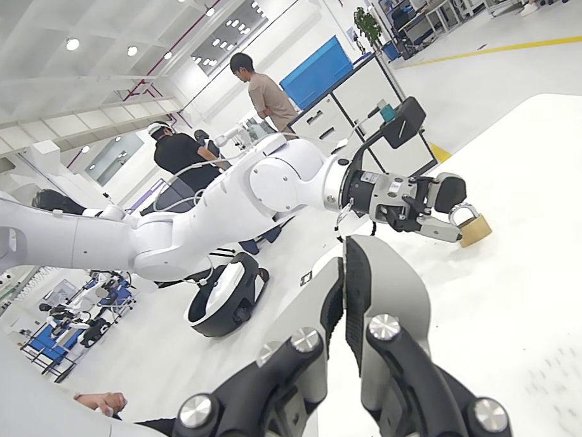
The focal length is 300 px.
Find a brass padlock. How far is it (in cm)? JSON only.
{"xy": [476, 228], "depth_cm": 40.8}
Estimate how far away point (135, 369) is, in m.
3.383
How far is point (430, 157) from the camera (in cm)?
225.3
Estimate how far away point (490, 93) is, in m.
2.570
